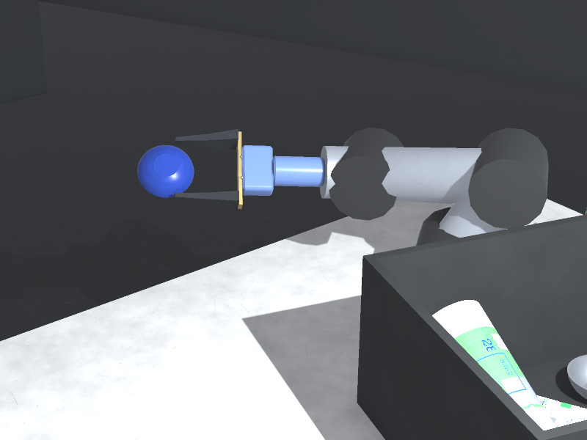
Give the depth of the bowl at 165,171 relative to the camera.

It's roughly 1.72 m from the lens.

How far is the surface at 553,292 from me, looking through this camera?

Close to 1.57 m.

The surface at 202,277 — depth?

Estimated at 1.84 m.

